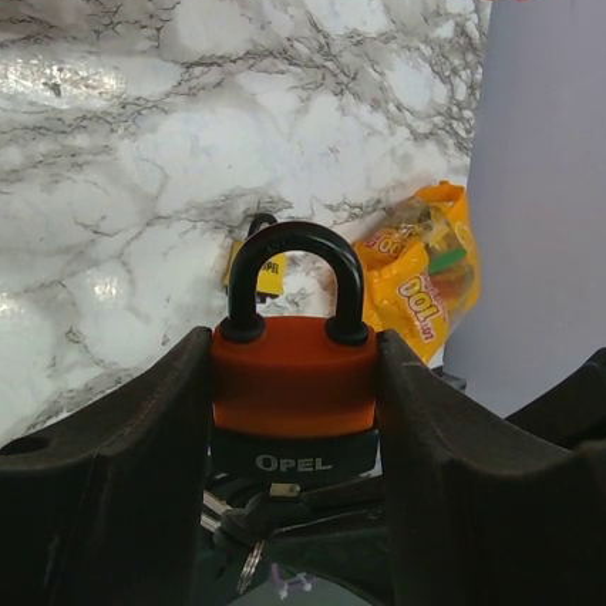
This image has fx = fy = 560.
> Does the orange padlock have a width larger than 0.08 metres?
no
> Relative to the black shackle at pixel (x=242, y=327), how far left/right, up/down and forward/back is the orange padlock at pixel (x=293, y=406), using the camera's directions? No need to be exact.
right: 0.01 metres, down: 0.02 metres, back: 0.00 metres
